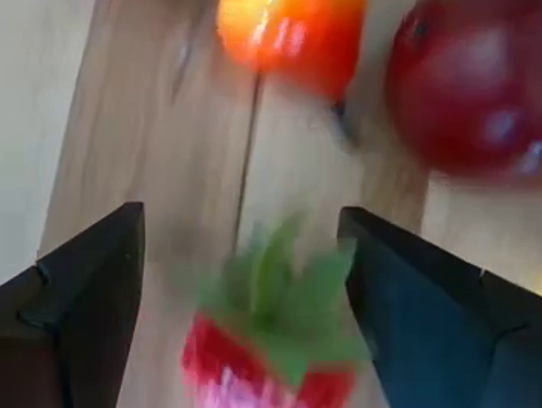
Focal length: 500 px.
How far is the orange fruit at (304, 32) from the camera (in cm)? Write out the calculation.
True span ~ 3.0 cm
Edges: (217, 25), (360, 38)
Span in the image = sqrt((360 - 217)**2 + (38 - 25)**2) = 144 px
Distance from the camera = focal length * true span / span in the image = 500 * 3.0 / 144 = 10.4 cm
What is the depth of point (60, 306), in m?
0.064
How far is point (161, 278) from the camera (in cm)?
11.1
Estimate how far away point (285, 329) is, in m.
0.091
